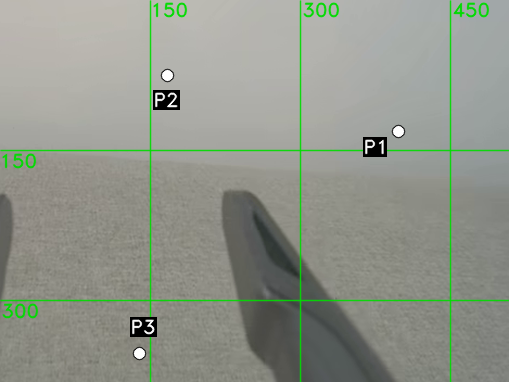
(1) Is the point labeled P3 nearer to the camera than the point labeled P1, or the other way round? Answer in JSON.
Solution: {"answer": "point labeled P3"}
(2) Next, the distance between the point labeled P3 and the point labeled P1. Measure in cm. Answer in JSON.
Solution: {"answer_cm": 49.4}
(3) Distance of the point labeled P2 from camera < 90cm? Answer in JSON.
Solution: {"answer": true}
